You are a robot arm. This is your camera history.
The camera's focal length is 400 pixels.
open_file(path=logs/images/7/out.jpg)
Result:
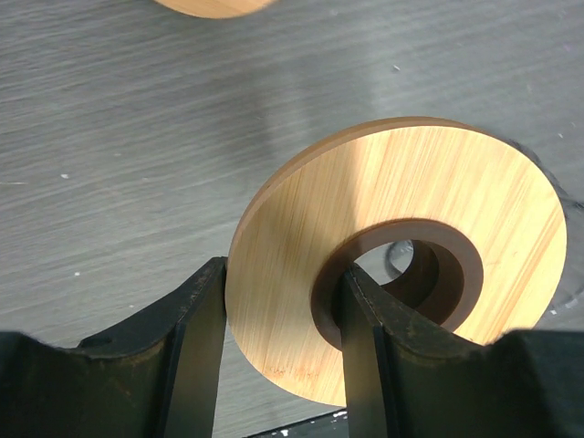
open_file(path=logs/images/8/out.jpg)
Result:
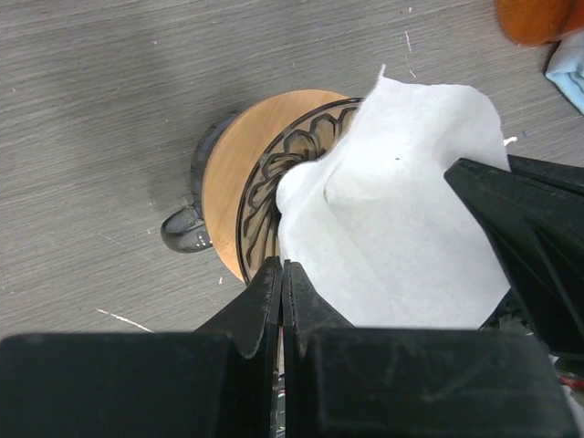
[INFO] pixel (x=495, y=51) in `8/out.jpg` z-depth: 36.7 centimetres
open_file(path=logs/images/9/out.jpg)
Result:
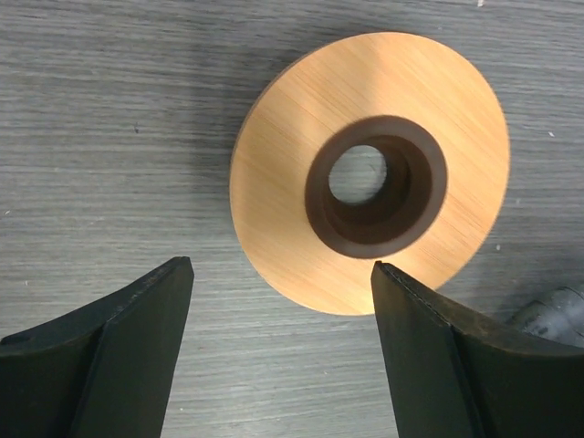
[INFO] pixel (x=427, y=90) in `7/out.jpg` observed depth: 26.8 centimetres
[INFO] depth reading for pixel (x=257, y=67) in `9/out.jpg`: 16.0 centimetres
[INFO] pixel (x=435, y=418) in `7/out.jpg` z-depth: 5.7 centimetres
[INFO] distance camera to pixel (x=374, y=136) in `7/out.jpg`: 10.9 centimetres
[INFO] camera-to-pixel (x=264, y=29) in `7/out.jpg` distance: 23.4 centimetres
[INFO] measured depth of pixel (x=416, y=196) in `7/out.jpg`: 11.9 centimetres
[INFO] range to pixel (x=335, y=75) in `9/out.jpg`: 14.2 centimetres
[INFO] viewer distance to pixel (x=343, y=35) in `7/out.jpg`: 24.3 centimetres
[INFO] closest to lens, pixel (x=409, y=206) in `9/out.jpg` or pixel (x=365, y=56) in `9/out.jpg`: pixel (x=365, y=56) in `9/out.jpg`
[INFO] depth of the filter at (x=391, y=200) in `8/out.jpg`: 17.3 centimetres
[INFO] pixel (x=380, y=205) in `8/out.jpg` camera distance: 17.4 centimetres
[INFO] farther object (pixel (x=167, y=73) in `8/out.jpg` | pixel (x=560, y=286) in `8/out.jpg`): pixel (x=167, y=73) in `8/out.jpg`
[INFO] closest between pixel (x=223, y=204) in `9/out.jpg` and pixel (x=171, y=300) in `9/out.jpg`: pixel (x=171, y=300) in `9/out.jpg`
